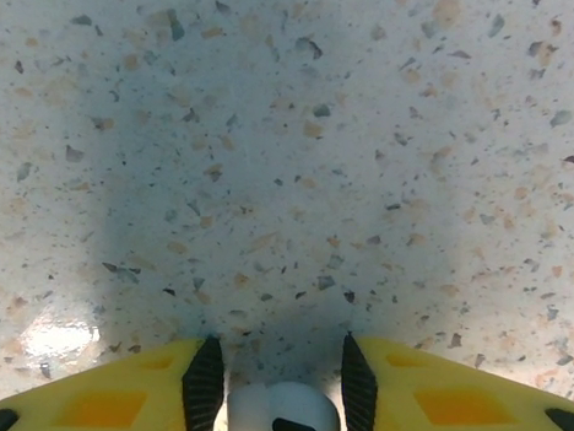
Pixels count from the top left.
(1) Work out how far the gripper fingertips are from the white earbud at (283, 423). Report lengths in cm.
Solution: 1.2 cm
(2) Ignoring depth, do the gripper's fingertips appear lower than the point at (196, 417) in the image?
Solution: no
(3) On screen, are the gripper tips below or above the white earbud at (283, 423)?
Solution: above
